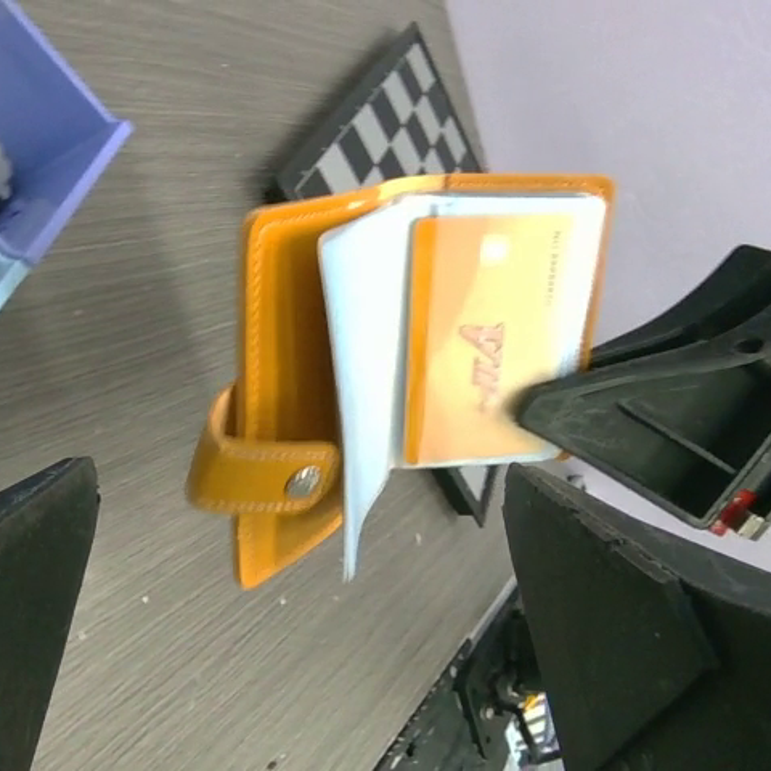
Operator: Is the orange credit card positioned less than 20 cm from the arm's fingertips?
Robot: Yes.
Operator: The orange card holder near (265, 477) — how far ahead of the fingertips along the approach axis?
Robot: Approx. 0.8 cm.
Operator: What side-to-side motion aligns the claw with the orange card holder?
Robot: Left by 0.7 cm.
